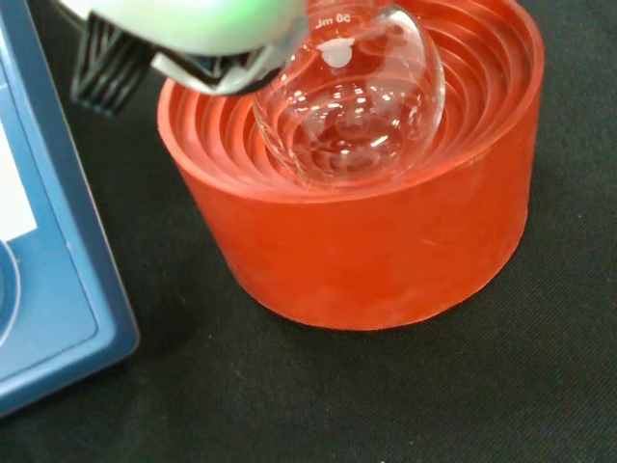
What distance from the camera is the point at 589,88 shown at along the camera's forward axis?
19.4cm

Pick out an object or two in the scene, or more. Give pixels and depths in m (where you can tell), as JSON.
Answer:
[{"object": "clear round-bottom flask", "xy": [352, 101]}, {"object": "red ribbed stand", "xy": [386, 231], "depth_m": 0.125}]

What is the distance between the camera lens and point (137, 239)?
0.19m

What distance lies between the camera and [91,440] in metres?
0.15

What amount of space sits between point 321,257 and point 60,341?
63 mm

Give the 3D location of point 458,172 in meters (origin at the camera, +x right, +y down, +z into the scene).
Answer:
(0.030, -0.012, 0.120)

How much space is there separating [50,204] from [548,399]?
127 mm

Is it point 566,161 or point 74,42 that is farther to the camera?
point 74,42

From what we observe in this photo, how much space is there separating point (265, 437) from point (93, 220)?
7.3 cm

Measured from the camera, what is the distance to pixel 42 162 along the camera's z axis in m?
0.15

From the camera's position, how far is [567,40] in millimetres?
210

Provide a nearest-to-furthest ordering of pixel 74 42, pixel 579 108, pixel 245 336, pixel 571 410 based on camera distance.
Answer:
pixel 571 410
pixel 245 336
pixel 579 108
pixel 74 42

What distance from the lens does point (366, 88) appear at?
0.15 metres

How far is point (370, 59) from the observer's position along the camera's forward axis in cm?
14.6

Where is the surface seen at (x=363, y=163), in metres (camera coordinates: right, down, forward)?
(0.013, -0.018, 0.150)

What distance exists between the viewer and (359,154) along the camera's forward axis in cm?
15.0

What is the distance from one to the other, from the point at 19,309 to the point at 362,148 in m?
0.09

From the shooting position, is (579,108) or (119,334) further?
(579,108)
